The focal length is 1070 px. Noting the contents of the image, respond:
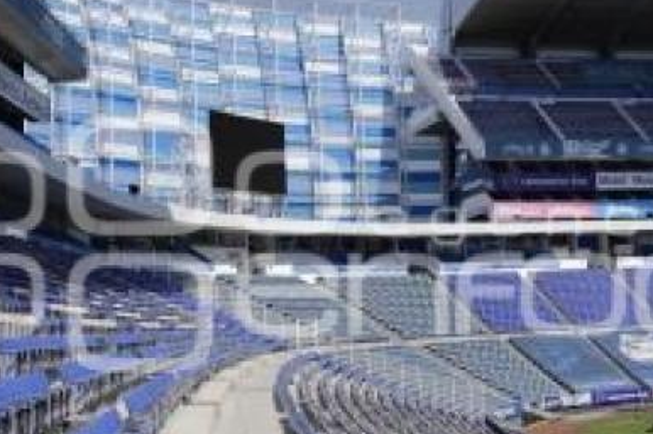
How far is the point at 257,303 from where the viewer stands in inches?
1957

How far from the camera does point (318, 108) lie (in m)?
67.0

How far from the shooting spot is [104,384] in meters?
19.6

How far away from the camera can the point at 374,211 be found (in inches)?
2589

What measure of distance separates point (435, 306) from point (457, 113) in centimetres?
1142

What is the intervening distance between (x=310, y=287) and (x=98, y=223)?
10.8 m

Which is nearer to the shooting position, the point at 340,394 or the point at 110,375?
the point at 110,375

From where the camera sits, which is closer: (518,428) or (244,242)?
(518,428)

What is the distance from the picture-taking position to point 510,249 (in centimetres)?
6148

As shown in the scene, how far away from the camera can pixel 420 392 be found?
37.7 metres

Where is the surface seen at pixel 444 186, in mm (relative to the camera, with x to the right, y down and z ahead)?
(7418, -1913, 66799)

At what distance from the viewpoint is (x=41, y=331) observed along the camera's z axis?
70.0 ft

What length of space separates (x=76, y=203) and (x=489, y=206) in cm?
2419

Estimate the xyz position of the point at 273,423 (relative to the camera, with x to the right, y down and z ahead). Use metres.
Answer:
(-1.08, 4.22, 21.87)

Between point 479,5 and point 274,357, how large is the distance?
27725 mm

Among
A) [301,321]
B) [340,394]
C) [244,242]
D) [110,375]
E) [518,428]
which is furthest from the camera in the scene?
[244,242]

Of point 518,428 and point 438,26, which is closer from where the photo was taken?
point 518,428

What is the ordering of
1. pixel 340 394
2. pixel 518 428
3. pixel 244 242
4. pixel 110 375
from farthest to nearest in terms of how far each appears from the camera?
pixel 244 242
pixel 518 428
pixel 340 394
pixel 110 375

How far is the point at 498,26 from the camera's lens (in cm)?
6264

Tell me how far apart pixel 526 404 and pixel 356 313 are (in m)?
10.9

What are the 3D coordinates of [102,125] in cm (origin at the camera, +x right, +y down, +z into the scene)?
(-1192, -487, 5847)

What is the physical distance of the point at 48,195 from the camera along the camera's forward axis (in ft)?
134

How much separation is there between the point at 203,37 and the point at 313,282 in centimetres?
1841
